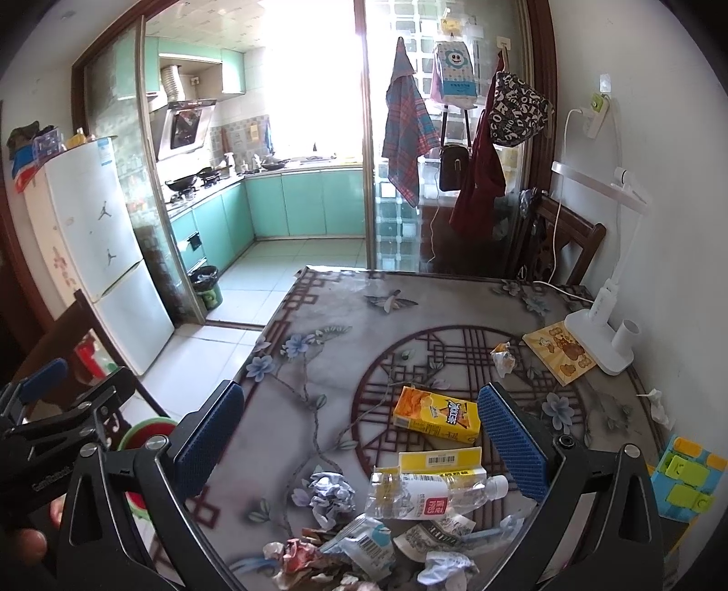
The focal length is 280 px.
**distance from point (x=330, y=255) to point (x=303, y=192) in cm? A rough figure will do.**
70

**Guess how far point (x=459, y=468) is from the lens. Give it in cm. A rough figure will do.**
31

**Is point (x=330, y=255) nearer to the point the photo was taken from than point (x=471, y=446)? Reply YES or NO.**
NO

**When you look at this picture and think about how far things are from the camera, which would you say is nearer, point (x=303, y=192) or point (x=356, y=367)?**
point (x=356, y=367)

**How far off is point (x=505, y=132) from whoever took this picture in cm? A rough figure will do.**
71

